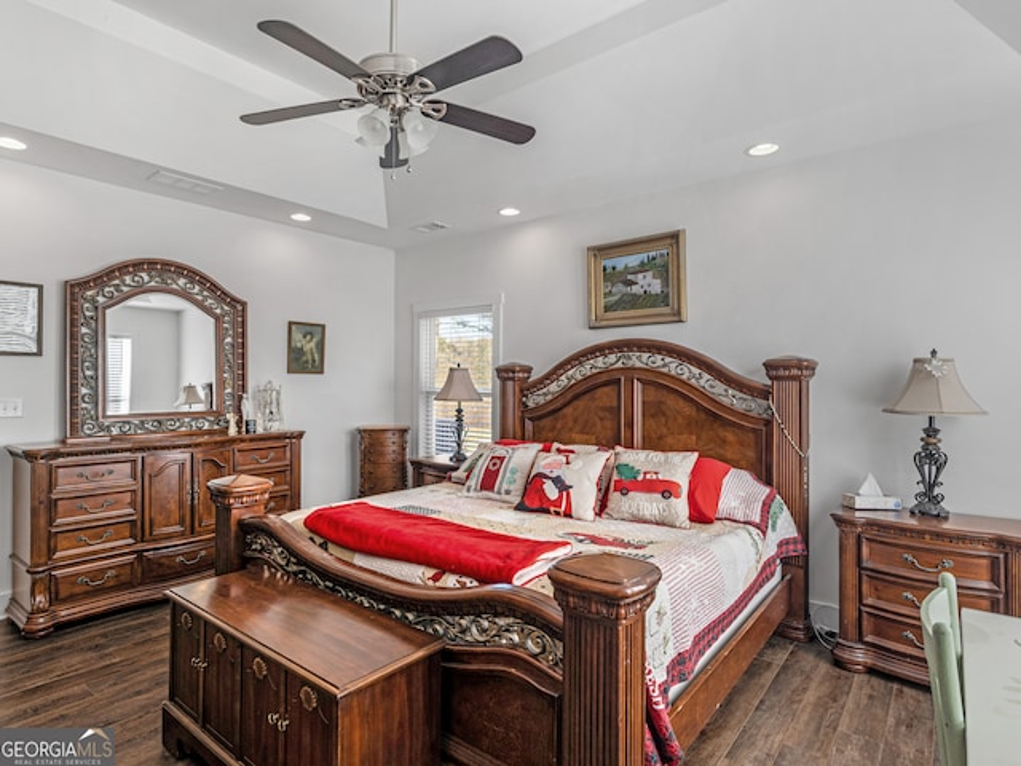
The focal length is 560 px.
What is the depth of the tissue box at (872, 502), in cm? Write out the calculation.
Endpoints: (842, 501), (901, 505)
Actual size ≈ 30.1 cm
Size in pixels = √((901 − 842)² + (505 − 501)²) = 59 px
Depth = focal length × actual size ÷ size in pixels = 560 × 30.1 ÷ 59 = 285.7 cm
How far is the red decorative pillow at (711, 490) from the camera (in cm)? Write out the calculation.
Endpoints: (714, 458), (696, 522)
Actual size ≈ 34.9 cm
Size in pixels = √((714 − 696)² + (522 − 458)²) = 66 px
Depth = focal length × actual size ÷ size in pixels = 560 × 34.9 ÷ 66 = 296.1 cm
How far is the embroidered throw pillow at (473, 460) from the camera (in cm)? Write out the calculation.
Endpoints: (492, 443), (453, 483)
Actual size ≈ 38.5 cm
Size in pixels = √((492 − 453)² + (483 − 443)²) = 56 px
Depth = focal length × actual size ÷ size in pixels = 560 × 38.5 ÷ 56 = 385.0 cm
